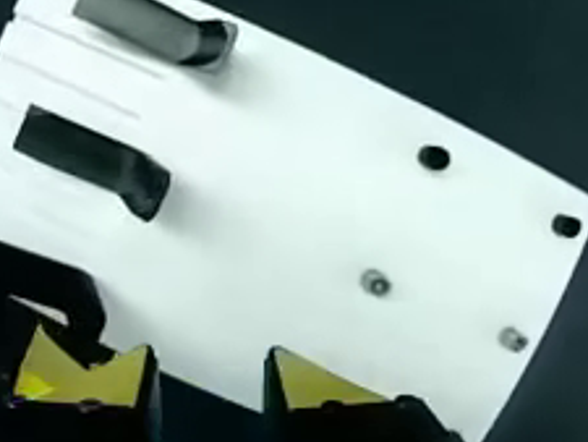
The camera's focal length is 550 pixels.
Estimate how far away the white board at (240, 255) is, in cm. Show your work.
Actual size ≈ 15.7 cm
Edges: (183, 378), (331, 63)
Size in the image = √((331 - 183)² + (378 - 63)²) = 348 px
Depth = focal length · actual size / size in the image = 550 · 15.7 / 348 = 24.8 cm
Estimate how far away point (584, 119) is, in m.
0.23
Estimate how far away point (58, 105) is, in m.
0.24
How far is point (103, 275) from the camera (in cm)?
23.9
